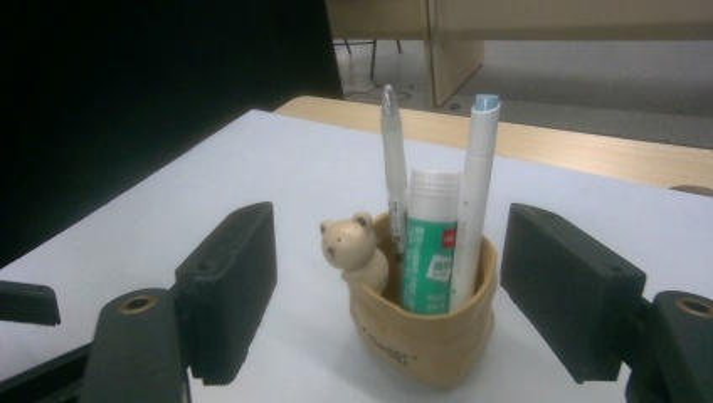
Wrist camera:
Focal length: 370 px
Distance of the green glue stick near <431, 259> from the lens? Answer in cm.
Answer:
18.3 centimetres
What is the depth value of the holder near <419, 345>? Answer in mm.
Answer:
178 millimetres
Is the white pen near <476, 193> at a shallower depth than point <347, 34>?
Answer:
yes
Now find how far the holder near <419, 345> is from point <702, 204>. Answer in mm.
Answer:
256 millimetres
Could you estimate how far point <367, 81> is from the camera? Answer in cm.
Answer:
223.4 centimetres
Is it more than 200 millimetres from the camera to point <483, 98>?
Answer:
no
